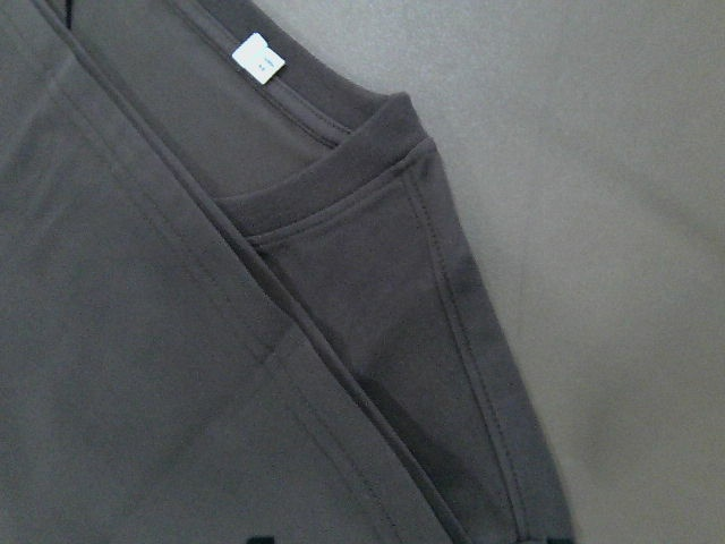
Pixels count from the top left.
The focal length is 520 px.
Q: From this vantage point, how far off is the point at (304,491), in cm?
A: The depth is 18.1 centimeters.
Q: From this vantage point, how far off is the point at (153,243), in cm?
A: The depth is 20.3 centimeters.
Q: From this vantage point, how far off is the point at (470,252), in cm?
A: The depth is 17.1 centimeters.
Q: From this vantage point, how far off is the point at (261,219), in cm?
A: The depth is 19.2 centimeters.
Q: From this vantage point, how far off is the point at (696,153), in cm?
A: The depth is 15.6 centimeters.
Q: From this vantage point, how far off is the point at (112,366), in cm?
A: The depth is 20.5 centimeters.
